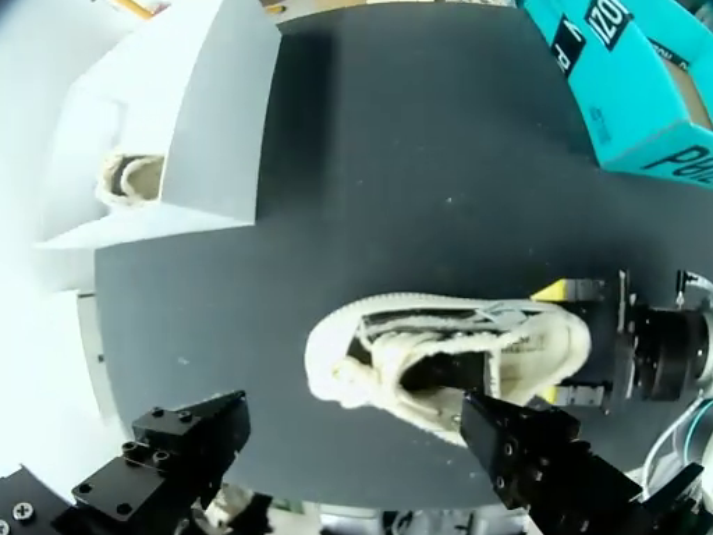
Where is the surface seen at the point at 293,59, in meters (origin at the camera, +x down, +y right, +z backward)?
(-0.276, -0.081, -0.309)

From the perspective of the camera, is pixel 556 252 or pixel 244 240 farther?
pixel 244 240

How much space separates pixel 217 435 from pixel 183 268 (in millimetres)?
321

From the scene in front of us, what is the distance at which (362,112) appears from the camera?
0.291 metres

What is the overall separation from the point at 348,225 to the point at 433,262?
91mm

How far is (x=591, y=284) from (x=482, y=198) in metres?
0.137

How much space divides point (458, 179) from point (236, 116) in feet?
0.759

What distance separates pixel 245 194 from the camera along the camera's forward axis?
0.952ft

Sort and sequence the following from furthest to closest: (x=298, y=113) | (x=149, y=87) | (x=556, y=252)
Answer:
1. (x=149, y=87)
2. (x=298, y=113)
3. (x=556, y=252)

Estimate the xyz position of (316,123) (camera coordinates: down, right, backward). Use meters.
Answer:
(-0.163, -0.044, -0.301)

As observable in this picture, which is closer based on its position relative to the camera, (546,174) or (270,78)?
(546,174)

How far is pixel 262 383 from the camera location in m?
0.310

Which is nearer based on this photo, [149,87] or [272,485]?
[272,485]

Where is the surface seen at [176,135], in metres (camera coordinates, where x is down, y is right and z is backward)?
(-0.104, -0.136, -0.178)

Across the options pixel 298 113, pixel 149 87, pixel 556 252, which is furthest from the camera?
pixel 149 87

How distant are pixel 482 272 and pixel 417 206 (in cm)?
8.9

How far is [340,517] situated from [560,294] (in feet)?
3.277

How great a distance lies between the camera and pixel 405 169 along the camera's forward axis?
281mm

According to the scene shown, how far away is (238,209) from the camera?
27.9cm

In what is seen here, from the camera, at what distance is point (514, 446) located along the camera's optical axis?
5.9 cm

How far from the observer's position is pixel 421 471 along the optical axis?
0.888 ft

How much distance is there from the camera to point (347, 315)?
0.256m

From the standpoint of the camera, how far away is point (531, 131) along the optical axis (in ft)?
0.833
